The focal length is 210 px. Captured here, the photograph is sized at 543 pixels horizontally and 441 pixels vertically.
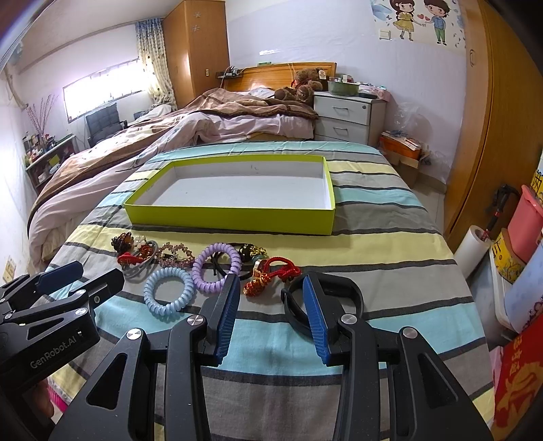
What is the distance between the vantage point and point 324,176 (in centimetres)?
30.8

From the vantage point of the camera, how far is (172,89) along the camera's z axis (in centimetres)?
214.2

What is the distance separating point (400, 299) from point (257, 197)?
0.21 metres

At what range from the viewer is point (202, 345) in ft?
0.22

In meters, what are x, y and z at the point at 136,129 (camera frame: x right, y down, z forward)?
(-1.156, -0.852, 1.390)

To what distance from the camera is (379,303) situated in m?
0.15

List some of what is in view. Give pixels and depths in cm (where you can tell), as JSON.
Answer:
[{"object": "black band", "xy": [353, 290]}, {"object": "light blue spiral tie", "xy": [168, 293]}, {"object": "shallow lime-green box", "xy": [234, 221], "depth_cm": 22.5}, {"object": "paper roll", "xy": [471, 247]}, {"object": "red-and-gold knot charm", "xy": [272, 274], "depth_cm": 16.7}, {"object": "purple spiral tie", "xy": [215, 263]}]

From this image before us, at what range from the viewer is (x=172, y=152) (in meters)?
0.48

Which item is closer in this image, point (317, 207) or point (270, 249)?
point (270, 249)

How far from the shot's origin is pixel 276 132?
1.07 meters

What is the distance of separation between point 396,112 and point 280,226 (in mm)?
1547

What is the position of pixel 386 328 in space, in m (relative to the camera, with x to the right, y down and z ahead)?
(0.092, 0.080, 0.133)

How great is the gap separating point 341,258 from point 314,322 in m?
0.12

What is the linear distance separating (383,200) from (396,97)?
1.47 m

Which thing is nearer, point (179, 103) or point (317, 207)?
point (317, 207)

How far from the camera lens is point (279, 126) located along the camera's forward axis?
1067 mm

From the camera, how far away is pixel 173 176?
0.36 meters

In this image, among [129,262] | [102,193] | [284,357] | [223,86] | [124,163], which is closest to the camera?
[284,357]
